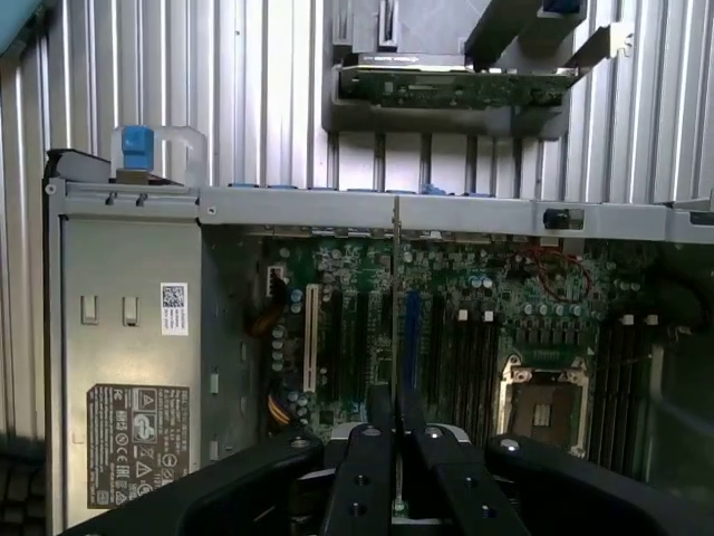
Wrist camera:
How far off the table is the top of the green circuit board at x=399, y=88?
roughly 8 cm

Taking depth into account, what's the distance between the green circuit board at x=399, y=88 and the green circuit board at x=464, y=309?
roughly 18 cm

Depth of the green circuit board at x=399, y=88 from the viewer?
roughly 31 cm

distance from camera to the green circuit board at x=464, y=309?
roughly 36 cm

